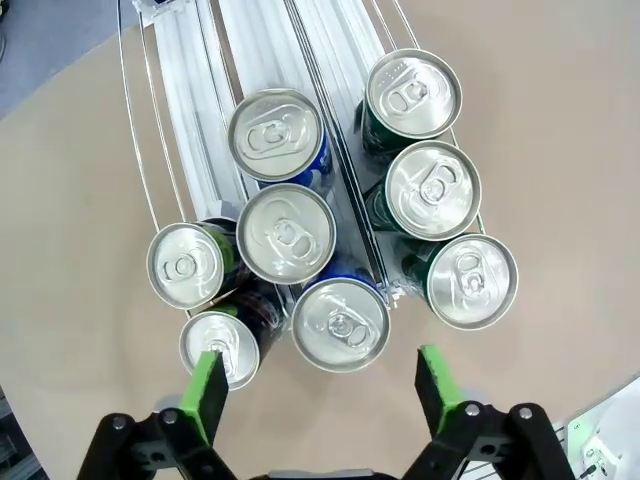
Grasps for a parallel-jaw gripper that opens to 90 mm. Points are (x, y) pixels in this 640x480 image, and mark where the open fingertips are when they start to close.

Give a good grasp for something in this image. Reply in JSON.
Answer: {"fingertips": [[360, 215], [482, 176]]}

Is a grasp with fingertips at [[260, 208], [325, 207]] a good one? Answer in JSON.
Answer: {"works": false, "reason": "too_narrow"}

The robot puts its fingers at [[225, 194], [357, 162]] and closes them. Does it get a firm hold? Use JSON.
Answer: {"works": true}

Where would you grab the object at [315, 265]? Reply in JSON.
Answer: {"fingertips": [[236, 254], [353, 213]]}

